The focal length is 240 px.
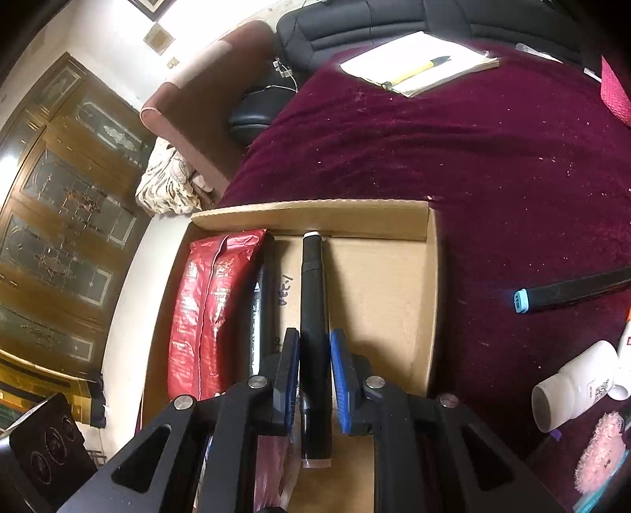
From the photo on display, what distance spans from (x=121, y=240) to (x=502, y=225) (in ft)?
10.06

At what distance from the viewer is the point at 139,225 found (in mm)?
2278

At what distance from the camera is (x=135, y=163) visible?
6.766 feet

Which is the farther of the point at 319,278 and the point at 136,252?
the point at 136,252

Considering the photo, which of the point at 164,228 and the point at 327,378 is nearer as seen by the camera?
the point at 327,378

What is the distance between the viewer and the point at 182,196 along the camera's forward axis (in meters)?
1.45

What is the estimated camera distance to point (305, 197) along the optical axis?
0.21 meters

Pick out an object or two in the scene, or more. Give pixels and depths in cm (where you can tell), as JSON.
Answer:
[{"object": "white bottle", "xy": [572, 383]}, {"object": "black marker", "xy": [313, 300], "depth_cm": 13.5}, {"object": "blue-capped black pen", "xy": [572, 292]}, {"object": "maroon tablecloth", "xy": [453, 150], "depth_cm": 15.9}, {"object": "red packet", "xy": [209, 312], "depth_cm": 15.8}, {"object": "yellow pen", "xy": [418, 71]}]

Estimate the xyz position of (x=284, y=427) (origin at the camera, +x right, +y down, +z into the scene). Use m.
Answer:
(-0.008, 0.048, 0.063)

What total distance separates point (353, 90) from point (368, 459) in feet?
1.24

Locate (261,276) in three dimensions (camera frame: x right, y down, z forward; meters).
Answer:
(-0.035, 0.003, 0.168)

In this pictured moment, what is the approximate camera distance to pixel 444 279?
0.437 ft

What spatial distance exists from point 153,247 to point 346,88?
94.42 inches

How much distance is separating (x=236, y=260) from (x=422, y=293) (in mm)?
125

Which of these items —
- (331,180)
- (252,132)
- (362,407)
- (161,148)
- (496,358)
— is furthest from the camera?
(161,148)

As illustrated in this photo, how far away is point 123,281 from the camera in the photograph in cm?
219.4

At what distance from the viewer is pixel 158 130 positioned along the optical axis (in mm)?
820

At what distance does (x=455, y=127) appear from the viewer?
165 mm
